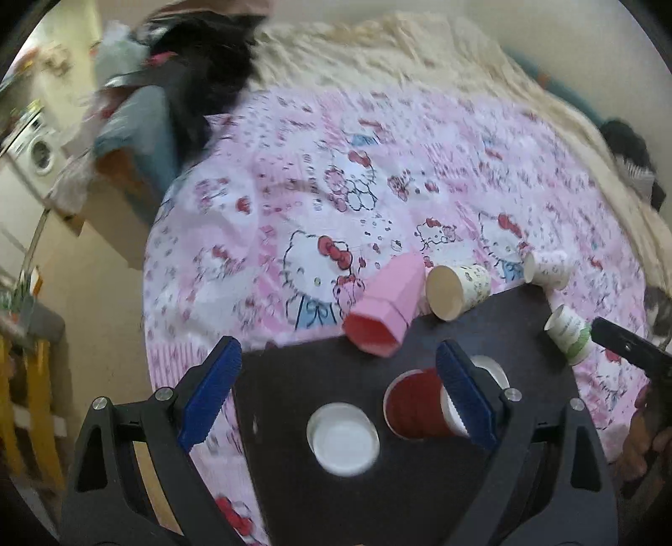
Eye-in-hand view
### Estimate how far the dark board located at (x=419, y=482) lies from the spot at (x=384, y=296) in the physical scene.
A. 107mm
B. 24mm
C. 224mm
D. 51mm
C

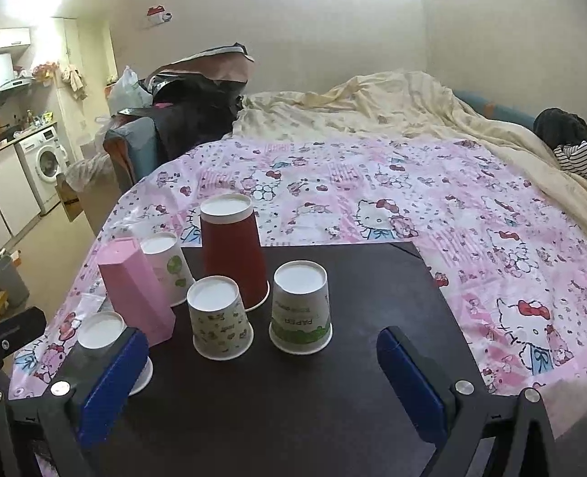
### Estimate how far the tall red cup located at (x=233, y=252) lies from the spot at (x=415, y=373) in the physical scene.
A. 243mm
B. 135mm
A

